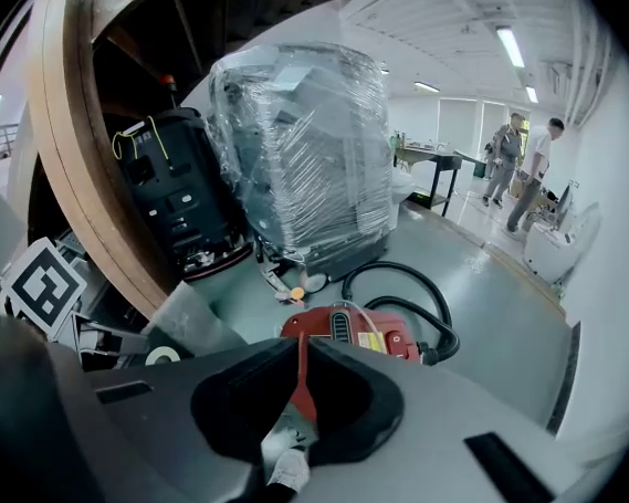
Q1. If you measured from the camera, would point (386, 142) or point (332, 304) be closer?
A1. Point (386, 142).

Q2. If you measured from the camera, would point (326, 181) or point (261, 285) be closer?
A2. Point (326, 181).

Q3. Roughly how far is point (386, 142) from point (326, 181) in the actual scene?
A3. 14.0 inches.

